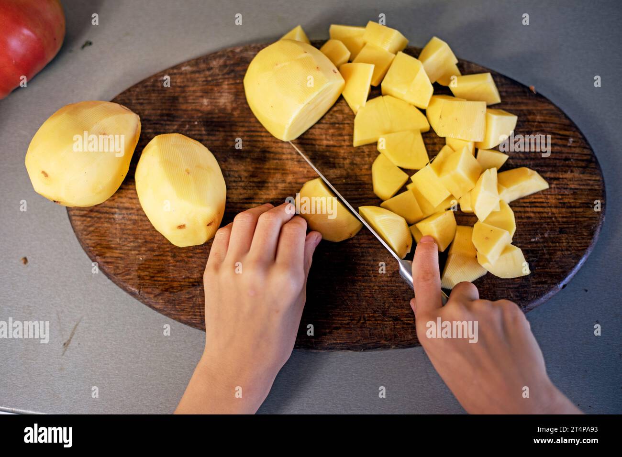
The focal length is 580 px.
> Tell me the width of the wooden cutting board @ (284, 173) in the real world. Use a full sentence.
The wooden cutting board @ (284, 173) is approximately 232 mm in width.
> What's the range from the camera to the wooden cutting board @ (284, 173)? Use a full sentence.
The estimated depth of the wooden cutting board @ (284, 173) from the camera is 444 mm.
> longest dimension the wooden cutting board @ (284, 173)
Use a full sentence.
In the real world, the longest dimension of the wooden cutting board @ (284, 173) is about 405 mm.
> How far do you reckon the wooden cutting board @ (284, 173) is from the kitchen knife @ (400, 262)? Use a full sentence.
The wooden cutting board @ (284, 173) and the kitchen knife @ (400, 262) sit about 112 mm from each other.
